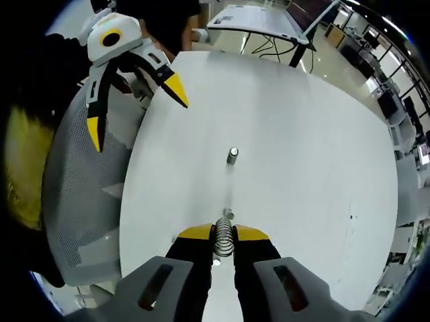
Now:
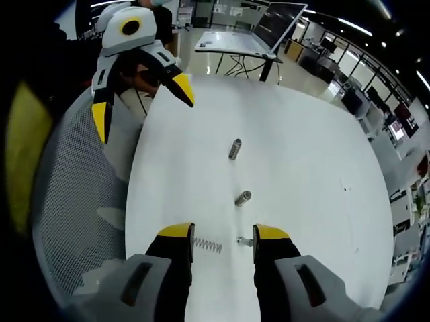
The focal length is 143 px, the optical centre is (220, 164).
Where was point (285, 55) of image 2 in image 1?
[326, 39]
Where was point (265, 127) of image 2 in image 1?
[280, 127]
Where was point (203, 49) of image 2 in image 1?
[219, 26]
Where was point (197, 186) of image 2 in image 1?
[187, 189]
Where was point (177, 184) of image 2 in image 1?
[169, 183]
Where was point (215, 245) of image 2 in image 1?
hidden
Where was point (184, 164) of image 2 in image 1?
[179, 163]
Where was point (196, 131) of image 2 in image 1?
[198, 125]
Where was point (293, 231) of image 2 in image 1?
hidden
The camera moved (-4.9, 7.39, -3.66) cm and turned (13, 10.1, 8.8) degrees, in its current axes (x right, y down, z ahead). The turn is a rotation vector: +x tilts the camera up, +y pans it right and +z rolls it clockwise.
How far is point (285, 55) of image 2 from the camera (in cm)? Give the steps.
Same point in image 1: (326, 39)
Lens distortion: too large to triangulate
Estimated depth: about 334.1 cm
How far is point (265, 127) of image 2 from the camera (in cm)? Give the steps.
Same point in image 1: (280, 127)
Lens distortion: too large to triangulate
Estimated depth: about 37.1 cm
